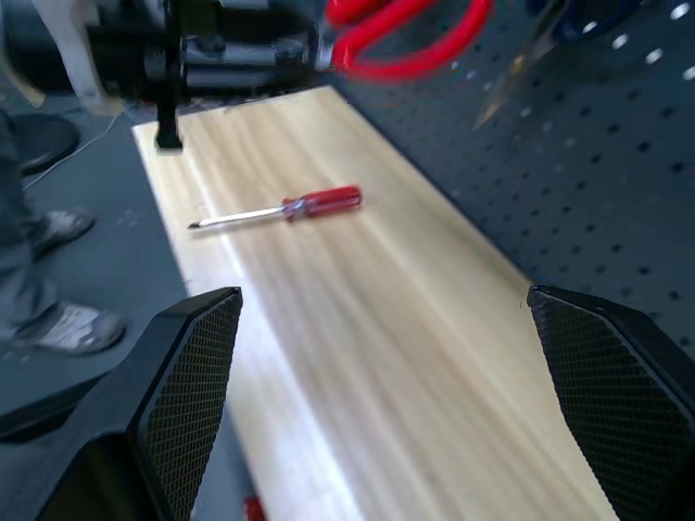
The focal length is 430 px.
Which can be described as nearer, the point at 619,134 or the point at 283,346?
the point at 619,134

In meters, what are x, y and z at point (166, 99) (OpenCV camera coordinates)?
(-0.095, -0.087, 0.233)

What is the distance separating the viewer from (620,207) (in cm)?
31.1

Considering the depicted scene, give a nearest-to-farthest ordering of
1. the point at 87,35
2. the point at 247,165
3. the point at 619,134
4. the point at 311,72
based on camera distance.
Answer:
the point at 87,35 < the point at 311,72 < the point at 619,134 < the point at 247,165

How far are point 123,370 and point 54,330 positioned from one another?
1.076 m

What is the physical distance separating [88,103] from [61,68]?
2.0 centimetres

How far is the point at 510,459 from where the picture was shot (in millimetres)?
293

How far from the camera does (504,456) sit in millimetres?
295

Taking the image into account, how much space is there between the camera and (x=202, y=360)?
7.8 cm

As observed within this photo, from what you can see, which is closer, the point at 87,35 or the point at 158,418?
the point at 158,418

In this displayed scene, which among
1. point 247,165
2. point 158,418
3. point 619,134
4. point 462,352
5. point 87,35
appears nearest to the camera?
point 158,418

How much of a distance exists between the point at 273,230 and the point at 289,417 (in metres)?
0.200

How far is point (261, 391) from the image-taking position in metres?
0.324

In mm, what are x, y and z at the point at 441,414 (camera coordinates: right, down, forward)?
(73, 114, 315)

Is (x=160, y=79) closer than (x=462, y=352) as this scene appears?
Yes

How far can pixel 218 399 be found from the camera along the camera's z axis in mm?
86

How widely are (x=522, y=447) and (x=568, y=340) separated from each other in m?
0.254

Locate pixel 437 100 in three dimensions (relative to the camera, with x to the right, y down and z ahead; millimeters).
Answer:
(103, -173, 466)

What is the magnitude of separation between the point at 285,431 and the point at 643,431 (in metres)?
0.271

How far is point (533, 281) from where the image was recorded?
16.53 inches

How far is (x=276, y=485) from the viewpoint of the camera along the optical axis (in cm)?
27.9

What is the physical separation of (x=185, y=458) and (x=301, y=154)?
1.638ft

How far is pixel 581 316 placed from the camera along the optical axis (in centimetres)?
8.3
